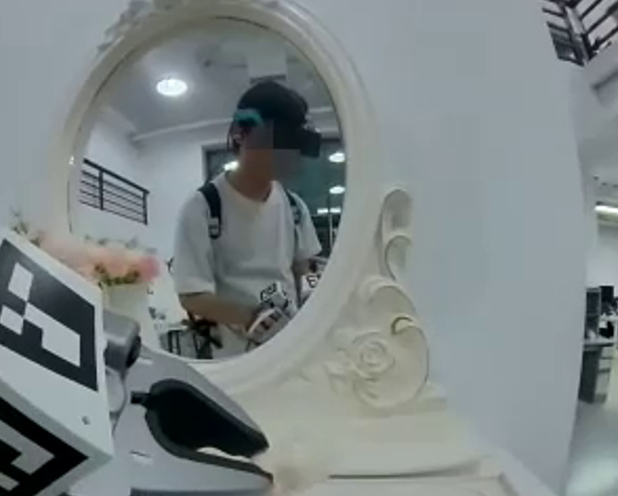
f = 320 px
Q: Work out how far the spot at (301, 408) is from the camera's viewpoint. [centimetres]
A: 41.5
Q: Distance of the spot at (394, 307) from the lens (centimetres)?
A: 42.5
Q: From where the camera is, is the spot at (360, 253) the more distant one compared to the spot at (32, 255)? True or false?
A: True
